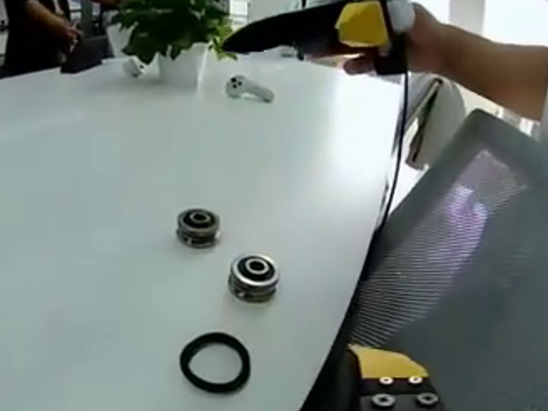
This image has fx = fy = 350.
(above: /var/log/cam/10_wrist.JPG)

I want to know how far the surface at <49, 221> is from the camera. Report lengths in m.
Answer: 0.305
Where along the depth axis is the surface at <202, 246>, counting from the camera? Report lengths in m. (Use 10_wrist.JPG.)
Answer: 0.326
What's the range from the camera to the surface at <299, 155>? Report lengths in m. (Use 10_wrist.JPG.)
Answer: 0.580
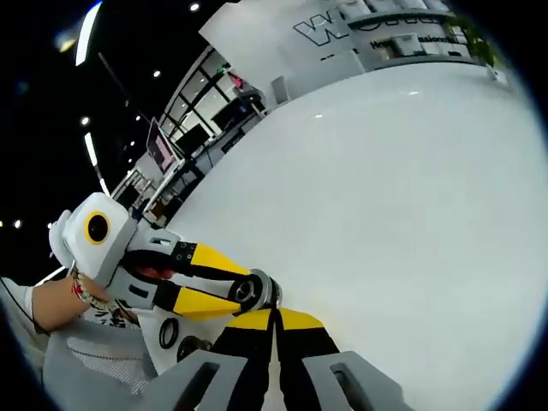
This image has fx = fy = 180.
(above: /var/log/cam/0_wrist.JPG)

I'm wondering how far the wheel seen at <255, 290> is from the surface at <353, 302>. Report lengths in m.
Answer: 0.067
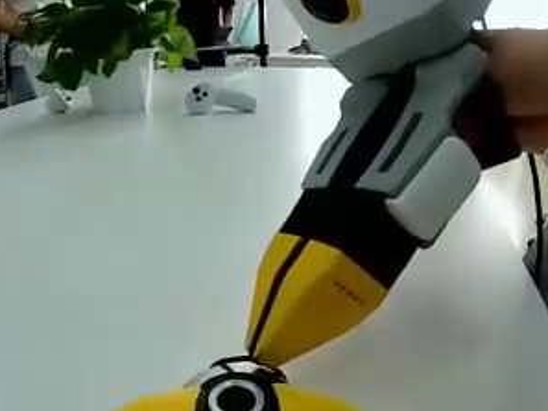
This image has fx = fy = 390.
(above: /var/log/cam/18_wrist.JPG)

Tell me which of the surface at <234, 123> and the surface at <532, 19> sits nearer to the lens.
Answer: surface at <234, 123>
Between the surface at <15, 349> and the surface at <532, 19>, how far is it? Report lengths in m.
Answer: 6.377
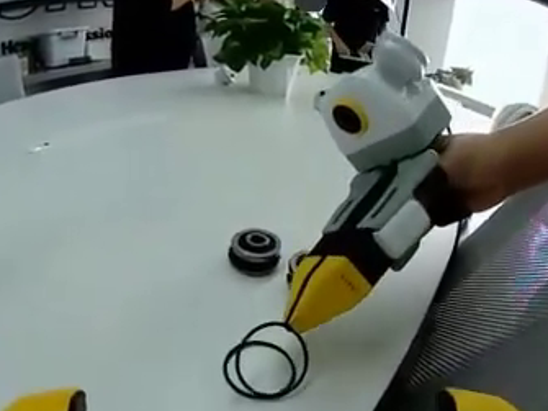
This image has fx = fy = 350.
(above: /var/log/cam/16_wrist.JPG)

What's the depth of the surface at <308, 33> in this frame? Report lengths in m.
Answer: 0.842
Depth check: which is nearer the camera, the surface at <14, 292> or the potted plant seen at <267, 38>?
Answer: surface at <14, 292>
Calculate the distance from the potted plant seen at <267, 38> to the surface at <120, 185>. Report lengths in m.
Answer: 0.644
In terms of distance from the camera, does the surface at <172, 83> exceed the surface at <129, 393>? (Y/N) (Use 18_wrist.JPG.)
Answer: Y.
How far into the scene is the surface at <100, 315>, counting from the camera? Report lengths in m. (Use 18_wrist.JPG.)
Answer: 0.181
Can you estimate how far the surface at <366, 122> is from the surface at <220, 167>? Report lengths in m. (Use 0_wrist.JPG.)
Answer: 0.504
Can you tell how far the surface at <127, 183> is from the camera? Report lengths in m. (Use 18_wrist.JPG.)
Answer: 0.361
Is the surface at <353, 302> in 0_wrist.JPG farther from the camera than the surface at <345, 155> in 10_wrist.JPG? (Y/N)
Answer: N.
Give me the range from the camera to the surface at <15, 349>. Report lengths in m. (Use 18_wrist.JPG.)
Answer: 0.150
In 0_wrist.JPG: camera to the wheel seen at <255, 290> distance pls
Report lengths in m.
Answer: 0.121
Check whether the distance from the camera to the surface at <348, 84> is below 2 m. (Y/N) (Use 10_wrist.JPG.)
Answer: Y.
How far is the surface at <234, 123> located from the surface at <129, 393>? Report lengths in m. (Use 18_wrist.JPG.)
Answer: 0.527
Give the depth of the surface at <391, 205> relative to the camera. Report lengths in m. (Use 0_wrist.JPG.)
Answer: 0.124
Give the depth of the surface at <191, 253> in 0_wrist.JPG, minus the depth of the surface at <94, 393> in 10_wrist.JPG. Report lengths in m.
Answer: -0.032
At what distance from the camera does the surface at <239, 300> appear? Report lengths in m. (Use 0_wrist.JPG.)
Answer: 0.123
